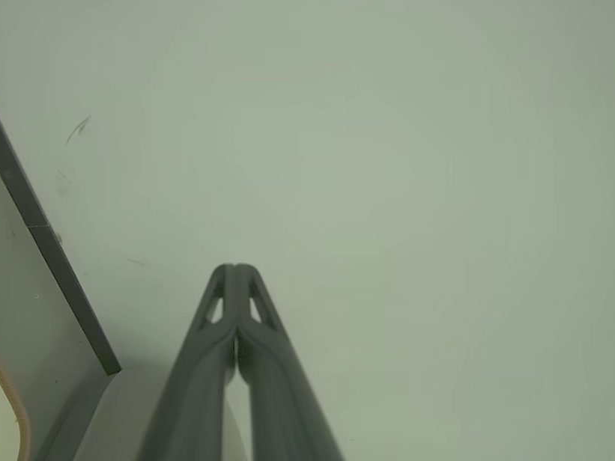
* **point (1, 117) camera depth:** 48.8 centimetres
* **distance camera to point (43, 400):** 59.3 centimetres
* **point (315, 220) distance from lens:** 60.5 centimetres
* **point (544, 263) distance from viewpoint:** 64.8 centimetres
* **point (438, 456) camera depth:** 98.4 centimetres
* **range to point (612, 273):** 65.6 centimetres
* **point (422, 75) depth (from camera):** 49.2 centimetres
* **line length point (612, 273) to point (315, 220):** 48.3 centimetres
